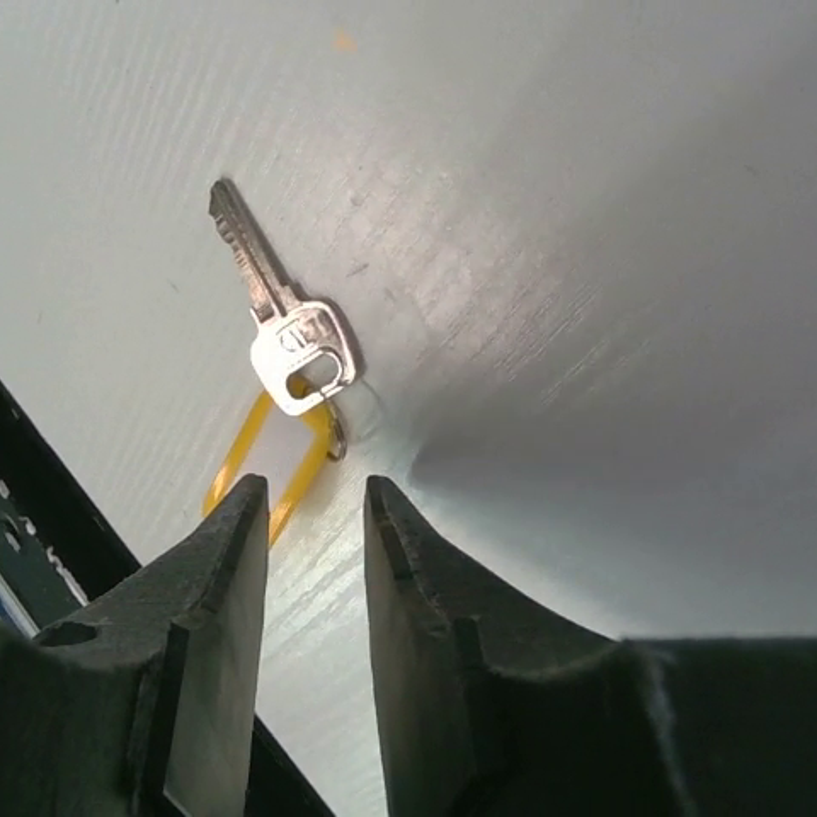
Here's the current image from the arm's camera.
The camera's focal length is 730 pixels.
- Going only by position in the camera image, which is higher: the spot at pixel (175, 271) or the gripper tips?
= the spot at pixel (175, 271)
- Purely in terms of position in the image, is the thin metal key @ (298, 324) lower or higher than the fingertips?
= higher
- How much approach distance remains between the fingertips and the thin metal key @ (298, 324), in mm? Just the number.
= 31
